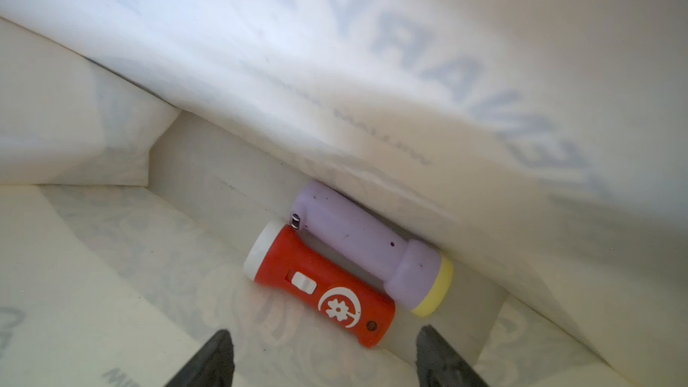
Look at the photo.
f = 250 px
Query: How far must the end effector move forward until its tips are level with the yellow-ringed lilac flashlight at x=371, y=248? [centimetres] Roughly is fine.
Result: 8 centimeters
Query: Would a move to the left bring the gripper in line with the yellow-ringed lilac flashlight at x=371, y=248? (yes/no)
Result: No
Query: How far is the white-headed red flashlight at x=317, y=290 from the end effector fingertips? [centimetres] Roughly is fine.
Result: 9 centimeters
